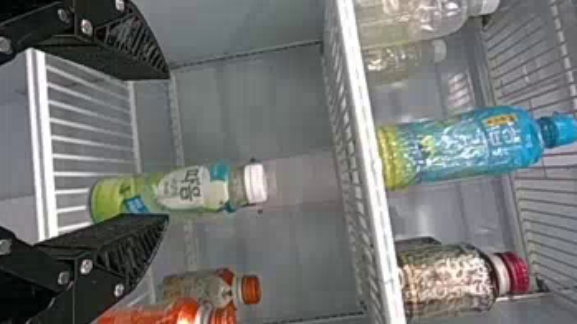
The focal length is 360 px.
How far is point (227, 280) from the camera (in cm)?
47.4
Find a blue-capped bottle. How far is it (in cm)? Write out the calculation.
Pixel: (490, 141)
Edges: (475, 111), (484, 175)
Span in the image = √((484 − 475)² + (175 − 111)²) = 65 px
True span ≈ 6.2 cm
Depth = focal length × true span ÷ span in the image = 360 × 6.2 ÷ 65 = 34.3 cm
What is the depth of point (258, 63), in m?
0.664
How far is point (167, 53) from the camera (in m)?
0.591
